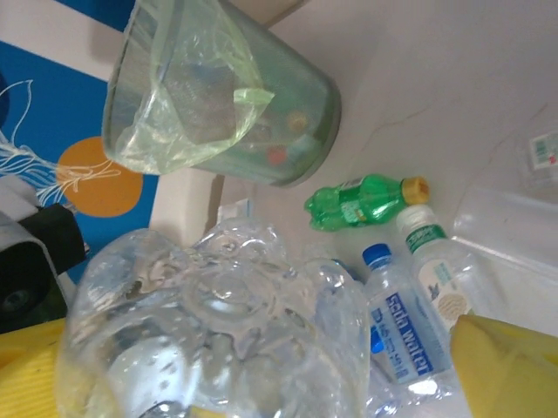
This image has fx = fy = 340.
<question>In a straight line, how far is the blue cap at (377,256) from the fingertips (m)? A rough figure will do.</question>
<answer>0.31 metres away.</answer>
<question>In a straight line, how far is the green bottle from the fingertips (m)? A rough figure will do.</question>
<answer>0.32 metres away.</answer>
